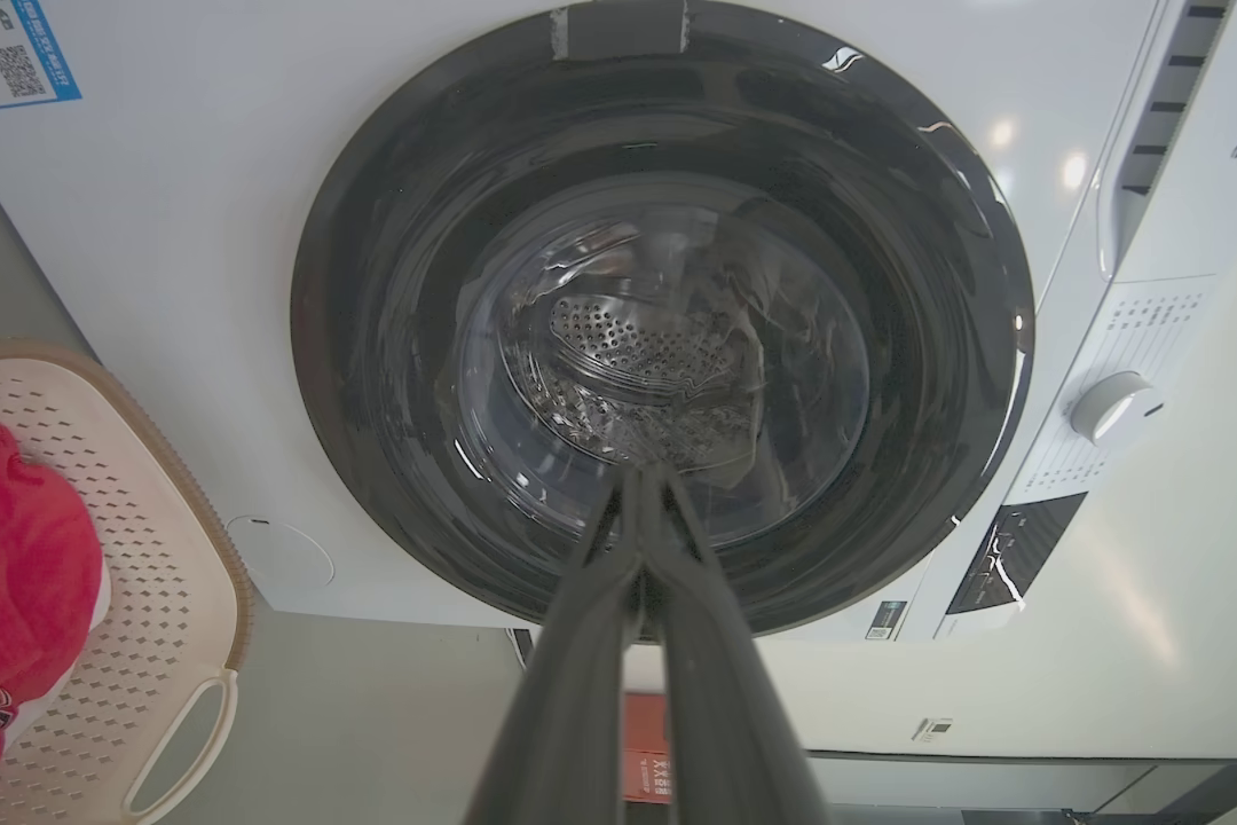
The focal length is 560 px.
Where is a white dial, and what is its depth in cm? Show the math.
Location: (1115, 410)
Opposite edges: (1088, 439), (1144, 378)
Apparent size = sqrt((1144 - 1088)**2 + (439 - 378)**2) = 83 px
Actual size ~ 5.4 cm
Depth = focal length * actual size / apparent size = 560 * 5.4 / 83 = 36.4 cm
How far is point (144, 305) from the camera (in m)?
0.392
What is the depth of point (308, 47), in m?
0.287
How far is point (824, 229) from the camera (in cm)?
32.9
